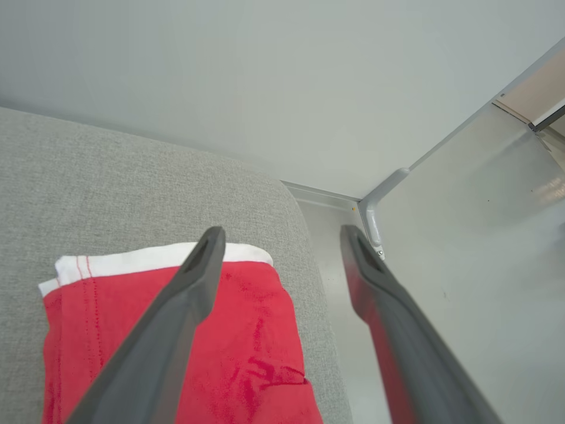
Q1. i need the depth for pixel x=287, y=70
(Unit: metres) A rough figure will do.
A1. 0.43 m

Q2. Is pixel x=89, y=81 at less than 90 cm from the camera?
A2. Yes

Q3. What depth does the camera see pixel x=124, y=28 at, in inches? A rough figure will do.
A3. 14 in

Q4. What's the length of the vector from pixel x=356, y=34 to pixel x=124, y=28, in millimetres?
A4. 307 mm

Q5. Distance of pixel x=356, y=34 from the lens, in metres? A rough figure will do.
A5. 0.41 m

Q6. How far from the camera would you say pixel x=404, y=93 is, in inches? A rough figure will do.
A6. 20 in

